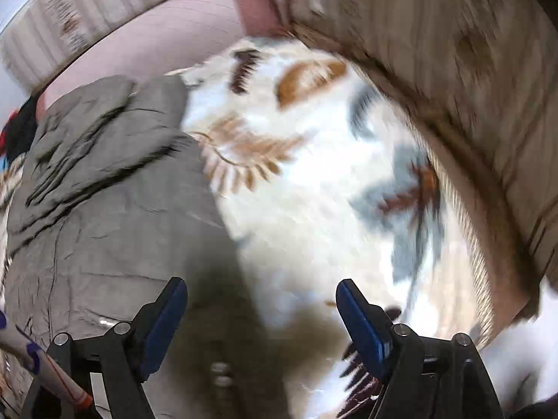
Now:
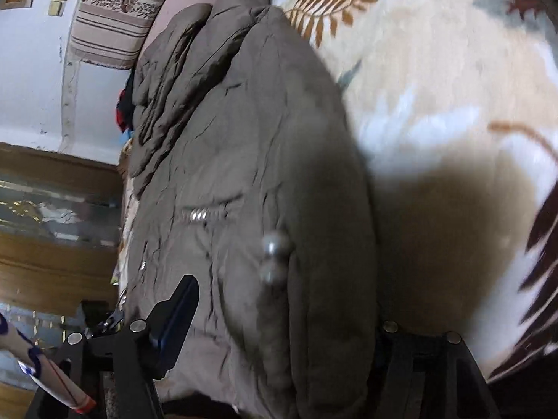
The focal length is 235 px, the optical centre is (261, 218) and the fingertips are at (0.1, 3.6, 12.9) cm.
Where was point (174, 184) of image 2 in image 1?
[65, 273]
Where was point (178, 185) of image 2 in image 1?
[73, 279]
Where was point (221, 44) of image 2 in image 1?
[136, 152]
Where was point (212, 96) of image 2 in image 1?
[112, 197]
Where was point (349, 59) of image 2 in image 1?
[244, 226]
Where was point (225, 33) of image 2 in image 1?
[144, 144]
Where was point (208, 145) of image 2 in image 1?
[111, 257]
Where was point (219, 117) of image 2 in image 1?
[125, 233]
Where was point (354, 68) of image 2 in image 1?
[246, 238]
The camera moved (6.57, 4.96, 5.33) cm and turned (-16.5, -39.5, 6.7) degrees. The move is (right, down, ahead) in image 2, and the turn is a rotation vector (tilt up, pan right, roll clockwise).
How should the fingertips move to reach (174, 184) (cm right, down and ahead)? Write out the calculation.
Match in image 1: (65, 273)
Lens distortion: too large to triangulate
Depth by eye ~ 28.1 cm
Right of the camera ~ -11.1 cm
Down from the camera ~ -4.2 cm
Offset = (right, down, depth) - fingertips = (-11.1, -4.2, 28.1) - (0.1, 3.6, 12.9) = (-11.2, -7.8, 15.2) cm
Would the fingertips close on that exact spot? no
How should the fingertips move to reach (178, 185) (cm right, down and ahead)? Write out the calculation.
Match in image 1: (73, 279)
Lens distortion: too large to triangulate
Depth by eye ~ 26.1 cm
Right of the camera ~ -9.7 cm
Down from the camera ~ -3.8 cm
Offset = (right, down, depth) - fingertips = (-9.7, -3.8, 26.1) - (0.1, 3.6, 12.9) = (-9.8, -7.4, 13.2) cm
Would the fingertips close on that exact spot? no
